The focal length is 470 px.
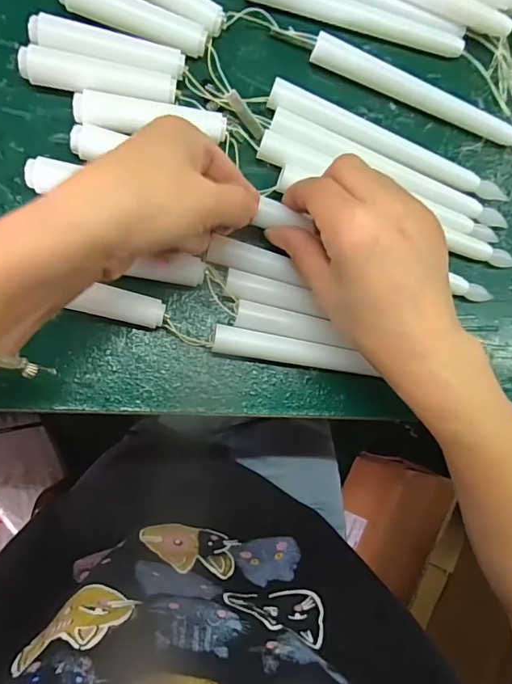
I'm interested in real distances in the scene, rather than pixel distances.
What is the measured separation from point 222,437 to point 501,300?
294mm

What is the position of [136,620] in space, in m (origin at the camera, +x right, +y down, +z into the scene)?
(-0.071, 0.164, 0.258)

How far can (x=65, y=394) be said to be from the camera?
26.8cm

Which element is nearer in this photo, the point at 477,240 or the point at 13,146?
the point at 13,146

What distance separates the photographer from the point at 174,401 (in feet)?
0.923

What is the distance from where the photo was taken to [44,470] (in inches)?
33.93

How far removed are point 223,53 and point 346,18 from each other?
0.083 metres

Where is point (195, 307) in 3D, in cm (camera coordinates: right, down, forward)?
(-3.8, -2.0, 29.0)

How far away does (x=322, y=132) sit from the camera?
308mm

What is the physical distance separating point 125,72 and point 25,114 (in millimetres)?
65

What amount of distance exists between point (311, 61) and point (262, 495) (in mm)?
372

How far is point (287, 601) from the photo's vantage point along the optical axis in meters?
0.351

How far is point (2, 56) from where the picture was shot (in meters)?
0.287

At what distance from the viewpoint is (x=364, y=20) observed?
325 millimetres

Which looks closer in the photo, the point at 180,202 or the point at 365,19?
the point at 180,202

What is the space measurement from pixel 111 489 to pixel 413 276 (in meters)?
0.407

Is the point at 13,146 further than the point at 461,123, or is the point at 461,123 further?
the point at 461,123

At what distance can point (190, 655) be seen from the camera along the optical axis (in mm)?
252

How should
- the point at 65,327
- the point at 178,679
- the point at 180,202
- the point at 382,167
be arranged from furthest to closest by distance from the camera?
the point at 382,167 → the point at 65,327 → the point at 178,679 → the point at 180,202

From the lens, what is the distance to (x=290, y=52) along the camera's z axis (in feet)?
1.051

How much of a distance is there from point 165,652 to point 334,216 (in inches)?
9.94

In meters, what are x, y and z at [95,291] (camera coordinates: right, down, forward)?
(-0.092, -0.028, 0.266)

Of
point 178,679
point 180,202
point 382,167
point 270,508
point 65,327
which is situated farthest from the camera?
point 270,508
